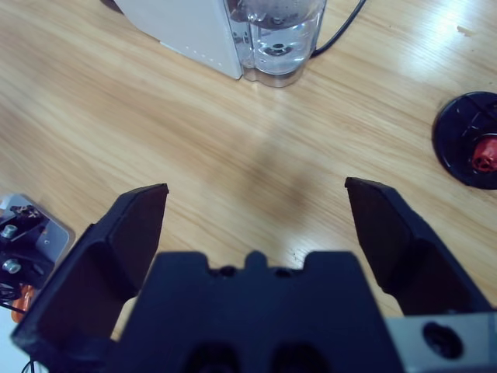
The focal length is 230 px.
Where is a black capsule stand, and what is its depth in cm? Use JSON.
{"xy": [466, 140], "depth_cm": 24.2}
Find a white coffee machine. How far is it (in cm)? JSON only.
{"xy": [193, 23], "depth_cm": 22.7}
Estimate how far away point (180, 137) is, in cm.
29.0
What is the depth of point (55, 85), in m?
0.32
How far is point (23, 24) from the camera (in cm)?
34.3
